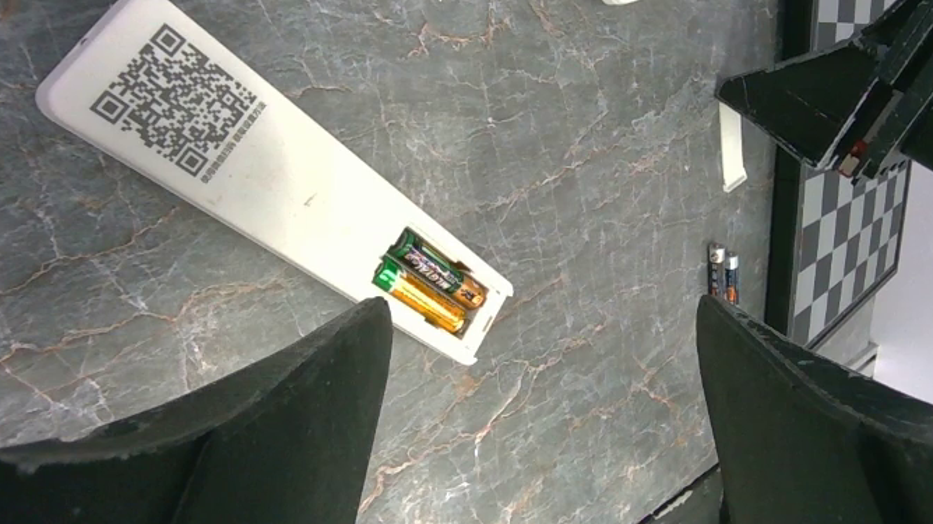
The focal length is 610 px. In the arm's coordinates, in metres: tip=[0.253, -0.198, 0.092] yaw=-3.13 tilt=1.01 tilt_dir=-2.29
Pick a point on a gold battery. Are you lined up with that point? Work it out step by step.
Gold battery: pixel (398, 282)
Spot straight below the gripper: (395, 268)
Error right in the image: about 0.002 m
Error up in the image: about -0.005 m
Image right, in the arm's axes = (cos(yaw), sin(yaw)) = (cos(-3.13), sin(-3.13)) = (-1.000, -0.012)
Image up, in the arm's axes = (-sin(yaw), cos(yaw)) = (0.012, -1.000)
Move = error right * image right + error up * image up = 0.002 * (-1.000, -0.012) + (-0.005) * (0.012, -1.000) = (-0.002, 0.005) m
Goal = tip + move = (0.253, -0.198) + (-0.002, 0.005) = (0.251, -0.193) m
Distance to move = sqrt((-0.002)^2 + 0.005^2) = 0.005 m
Lined up (within 0.02 m)? 0.005 < 0.02, so yes
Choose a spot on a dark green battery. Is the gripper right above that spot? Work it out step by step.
Dark green battery: pixel (411, 249)
Spot straight below the gripper: (395, 268)
Error right in the image: about 0.007 m
Error up in the image: about 0.005 m
Image right, in the arm's axes = (cos(yaw), sin(yaw)) = (cos(-3.13), sin(-3.13)) = (-1.000, -0.012)
Image up, in the arm's axes = (-sin(yaw), cos(yaw)) = (0.012, -1.000)
Move = error right * image right + error up * image up = 0.007 * (-1.000, -0.012) + 0.005 * (0.012, -1.000) = (-0.007, -0.005) m
Goal = tip + move = (0.253, -0.198) + (-0.007, -0.005) = (0.246, -0.203) m
Distance to move = sqrt((-0.007)^2 + (-0.005)^2) = 0.009 m
Lined up (within 0.02 m)? 0.009 < 0.02, so yes
